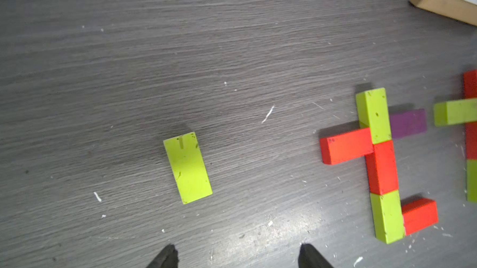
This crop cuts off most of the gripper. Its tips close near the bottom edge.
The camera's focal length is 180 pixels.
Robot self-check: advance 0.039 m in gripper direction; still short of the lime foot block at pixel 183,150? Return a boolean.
True

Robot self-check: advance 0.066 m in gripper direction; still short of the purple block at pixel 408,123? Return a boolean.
True

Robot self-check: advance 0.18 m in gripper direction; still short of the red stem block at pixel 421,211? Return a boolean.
False

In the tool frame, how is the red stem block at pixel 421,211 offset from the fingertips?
24.0 cm to the right, 7.9 cm down, 11.4 cm forward

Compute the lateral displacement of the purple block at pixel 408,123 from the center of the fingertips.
21.4 cm to the right

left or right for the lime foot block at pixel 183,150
Left

